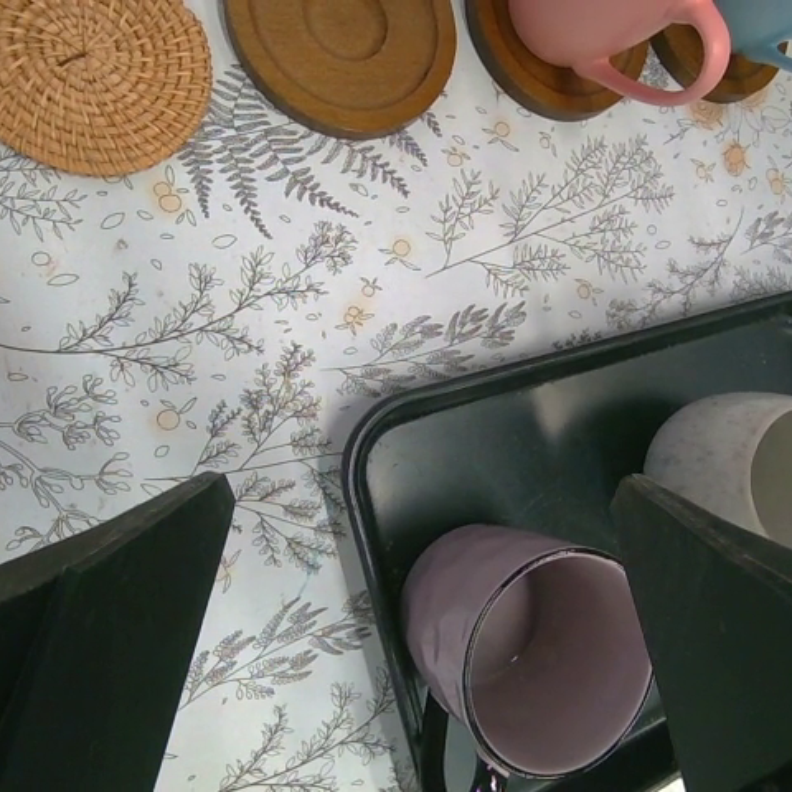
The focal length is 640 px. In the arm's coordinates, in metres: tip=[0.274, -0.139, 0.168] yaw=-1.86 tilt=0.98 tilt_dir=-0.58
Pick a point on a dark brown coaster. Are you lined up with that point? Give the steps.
Dark brown coaster: at (350, 66)
Spot straight below the gripper: (293, 459)
Error right in the image ≈ 0.022 m
Error up in the image ≈ 0.183 m
Image right, in the arm's axes = (cos(yaw), sin(yaw)) = (cos(-1.86), sin(-1.86)) = (-0.285, -0.958)
Image up, in the arm's axes = (-sin(yaw), cos(yaw)) = (0.958, -0.285)
Move = error right × image right + error up × image up = 0.022 × (-0.285, -0.958) + 0.183 × (0.958, -0.285) = (0.169, -0.073) m
New position = tip + move = (0.274, -0.139) + (0.169, -0.073) = (0.443, -0.212) m
Distance to move = √(0.169² + (-0.073)²) = 0.184 m
Lined up (within 0.02 m)? 0.184 ≥ 0.02, so no
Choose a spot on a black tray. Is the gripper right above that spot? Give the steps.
Black tray: at (528, 444)
Spot straight below the gripper: (293, 459)
Error right in the image ≈ 0.122 m
Error up in the image ≈ 0.006 m
Image right, in the arm's axes = (cos(yaw), sin(yaw)) = (cos(-1.86), sin(-1.86)) = (-0.285, -0.958)
Image up, in the arm's axes = (-sin(yaw), cos(yaw)) = (0.958, -0.285)
Move = error right × image right + error up × image up = 0.122 × (-0.285, -0.958) + 0.006 × (0.958, -0.285) = (-0.029, -0.119) m
New position = tip + move = (0.274, -0.139) + (-0.029, -0.119) = (0.245, -0.258) m
Distance to move = √((-0.029)² + (-0.119)²) = 0.122 m
Lined up (within 0.02 m)? 0.122 ≥ 0.02, so no
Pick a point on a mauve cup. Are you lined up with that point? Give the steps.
Mauve cup: at (525, 642)
Spot straight below the gripper: (293, 459)
Error right in the image ≈ 0.118 m
Error up in the image ≈ -0.095 m
Image right, in the arm's axes = (cos(yaw), sin(yaw)) = (cos(-1.86), sin(-1.86)) = (-0.285, -0.958)
Image up, in the arm's axes = (-sin(yaw), cos(yaw)) = (0.958, -0.285)
Move = error right × image right + error up × image up = 0.118 × (-0.285, -0.958) + (-0.095) × (0.958, -0.285) = (-0.125, -0.086) m
New position = tip + move = (0.274, -0.139) + (-0.125, -0.086) = (0.149, -0.225) m
Distance to move = √((-0.125)² + (-0.086)²) = 0.152 m
Lined up (within 0.02 m)? 0.152 ≥ 0.02, so no
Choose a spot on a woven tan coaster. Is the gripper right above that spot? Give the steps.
Woven tan coaster: at (93, 86)
Spot straight below the gripper: (293, 459)
Error right in the image ≈ -0.085 m
Error up in the image ≈ 0.153 m
Image right, in the arm's axes = (cos(yaw), sin(yaw)) = (cos(-1.86), sin(-1.86)) = (-0.285, -0.958)
Image up, in the arm's axes = (-sin(yaw), cos(yaw)) = (0.958, -0.285)
Move = error right × image right + error up × image up = -0.085 × (-0.285, -0.958) + 0.153 × (0.958, -0.285) = (0.171, 0.038) m
New position = tip + move = (0.274, -0.139) + (0.171, 0.038) = (0.445, -0.101) m
Distance to move = √(0.171² + 0.038²) = 0.175 m
Lined up (within 0.02 m)? 0.175 ≥ 0.02, so no
